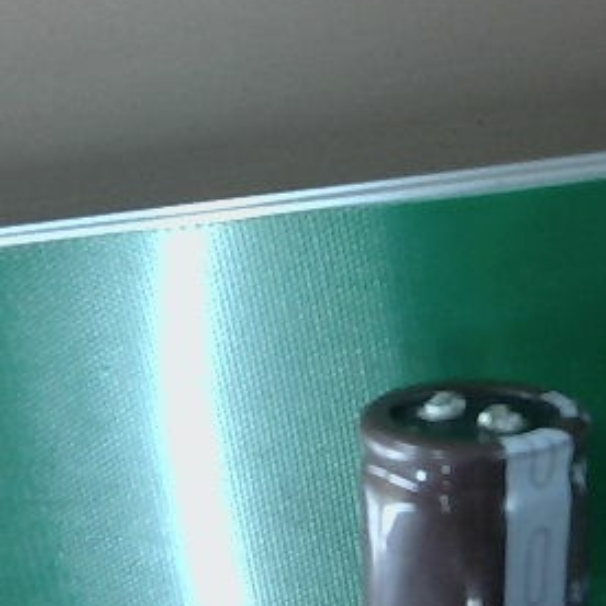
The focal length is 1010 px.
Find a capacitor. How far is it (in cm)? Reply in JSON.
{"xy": [470, 464], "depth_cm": 12.5}
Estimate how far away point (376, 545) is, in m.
0.14
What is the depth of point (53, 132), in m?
0.23
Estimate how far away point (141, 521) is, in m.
0.18
